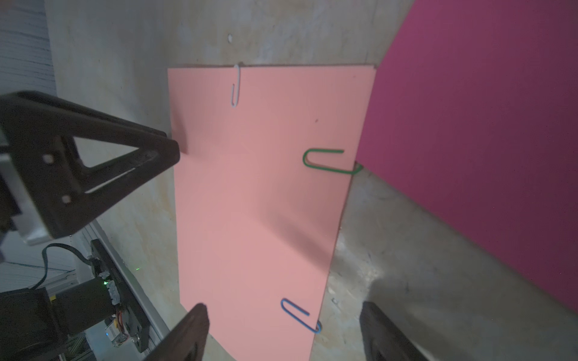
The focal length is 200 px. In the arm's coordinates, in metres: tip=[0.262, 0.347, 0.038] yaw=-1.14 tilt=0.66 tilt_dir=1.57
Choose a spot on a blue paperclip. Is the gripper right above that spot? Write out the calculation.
Blue paperclip: at (300, 315)
Going straight down, the gripper lands at: (313, 279)
Offset right in the image ≈ -0.008 m
Offset up in the image ≈ -0.027 m
Image right, in the arm's axes = (cos(yaw), sin(yaw)) = (cos(-1.14), sin(-1.14)) = (0.418, -0.909)
Image up, in the arm's axes = (-sin(yaw), cos(yaw)) = (0.909, 0.418)
Move = offset right · image right + offset up · image up = -0.008 · (0.418, -0.909) + (-0.027) · (0.909, 0.418) = (-0.028, -0.004) m
Goal = tip + move = (0.262, 0.347) + (-0.028, -0.004) = (0.234, 0.343) m
Length of the move = √((-0.028)² + (-0.004)²) = 0.028 m
Lined up (within 0.02 m)? 0.028 ≥ 0.02, so no
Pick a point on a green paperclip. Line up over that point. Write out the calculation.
Green paperclip: at (328, 162)
Going straight down, the gripper lands at: (313, 279)
Offset right in the image ≈ 0.006 m
Offset up in the image ≈ 0.062 m
Image right, in the arm's axes = (cos(yaw), sin(yaw)) = (cos(-1.14), sin(-1.14)) = (0.418, -0.909)
Image up, in the arm's axes = (-sin(yaw), cos(yaw)) = (0.909, 0.418)
Move = offset right · image right + offset up · image up = 0.006 · (0.418, -0.909) + 0.062 · (0.909, 0.418) = (0.059, 0.020) m
Goal = tip + move = (0.262, 0.347) + (0.059, 0.020) = (0.321, 0.367) m
Length of the move = √(0.059² + 0.020²) = 0.062 m
Lined up before the move (within 0.02 m)? 0.062 ≥ 0.02, so no
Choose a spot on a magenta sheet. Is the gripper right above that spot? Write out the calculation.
Magenta sheet: at (469, 140)
Going straight down, the gripper lands at: (313, 279)
Offset right in the image ≈ 0.057 m
Offset up in the image ≈ 0.071 m
Image right, in the arm's axes = (cos(yaw), sin(yaw)) = (cos(-1.14), sin(-1.14)) = (0.418, -0.909)
Image up, in the arm's axes = (-sin(yaw), cos(yaw)) = (0.909, 0.418)
Move = offset right · image right + offset up · image up = 0.057 · (0.418, -0.909) + 0.071 · (0.909, 0.418) = (0.088, -0.022) m
Goal = tip + move = (0.262, 0.347) + (0.088, -0.022) = (0.350, 0.325) m
Length of the move = √(0.088² + (-0.022)²) = 0.091 m
Lined up (within 0.02 m)? 0.091 ≥ 0.02, so no
